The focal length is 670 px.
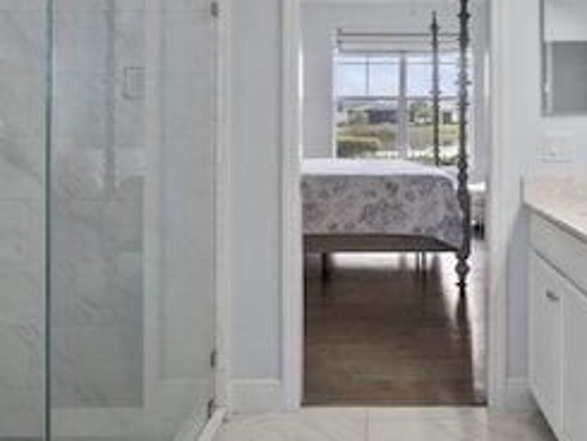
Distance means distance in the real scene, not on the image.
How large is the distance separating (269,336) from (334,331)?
38.0 inches

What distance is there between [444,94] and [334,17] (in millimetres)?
1517

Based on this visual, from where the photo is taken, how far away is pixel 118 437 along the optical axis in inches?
72.8

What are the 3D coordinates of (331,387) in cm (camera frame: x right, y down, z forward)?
(18, 67, 292)

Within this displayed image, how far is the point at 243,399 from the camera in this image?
108 inches

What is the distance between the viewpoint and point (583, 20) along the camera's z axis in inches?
93.6

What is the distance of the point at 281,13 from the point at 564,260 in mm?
1354

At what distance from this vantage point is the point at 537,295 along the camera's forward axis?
93.4 inches

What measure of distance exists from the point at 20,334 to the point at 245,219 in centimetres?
115

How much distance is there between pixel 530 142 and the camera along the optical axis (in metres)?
2.49

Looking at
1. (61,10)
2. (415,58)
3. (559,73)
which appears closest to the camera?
(61,10)

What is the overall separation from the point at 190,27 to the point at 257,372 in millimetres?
1324

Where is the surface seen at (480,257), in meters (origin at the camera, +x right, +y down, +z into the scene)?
(1.46, 0.27, 5.14)

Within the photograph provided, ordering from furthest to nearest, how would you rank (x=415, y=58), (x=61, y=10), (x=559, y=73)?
(x=415, y=58) > (x=559, y=73) > (x=61, y=10)

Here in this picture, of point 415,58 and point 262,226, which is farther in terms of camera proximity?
point 415,58

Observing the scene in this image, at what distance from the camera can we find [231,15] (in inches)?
99.1

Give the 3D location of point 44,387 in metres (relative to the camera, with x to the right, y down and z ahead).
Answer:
(-0.48, 0.31, 1.47)

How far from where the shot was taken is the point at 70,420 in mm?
1566

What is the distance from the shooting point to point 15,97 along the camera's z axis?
1.56 m

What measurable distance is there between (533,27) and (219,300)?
158cm

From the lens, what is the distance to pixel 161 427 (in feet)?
7.06

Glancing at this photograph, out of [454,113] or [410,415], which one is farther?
[454,113]

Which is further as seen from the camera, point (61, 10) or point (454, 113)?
point (454, 113)
